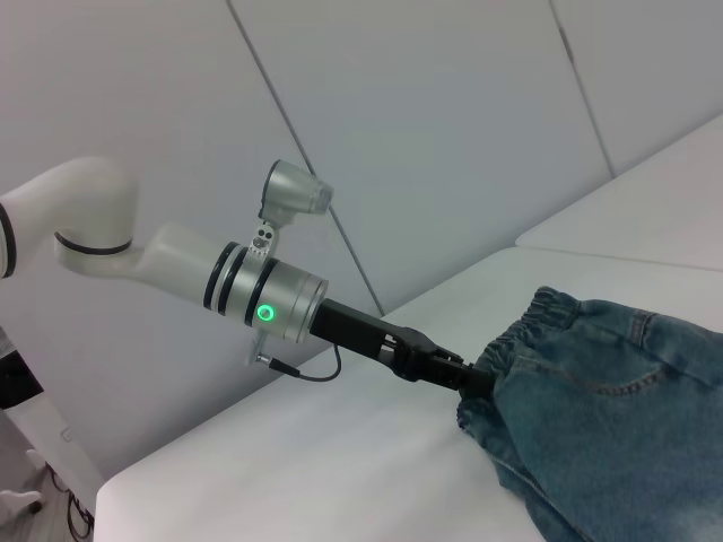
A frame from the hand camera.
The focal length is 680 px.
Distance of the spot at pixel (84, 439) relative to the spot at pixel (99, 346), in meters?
0.115 m.
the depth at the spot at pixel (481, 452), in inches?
19.4 in.
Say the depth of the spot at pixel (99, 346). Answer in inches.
30.0 in.
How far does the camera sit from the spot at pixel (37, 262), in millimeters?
725 mm.
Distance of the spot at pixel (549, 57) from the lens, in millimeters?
825 mm.
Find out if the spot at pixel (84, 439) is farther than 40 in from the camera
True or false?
False.
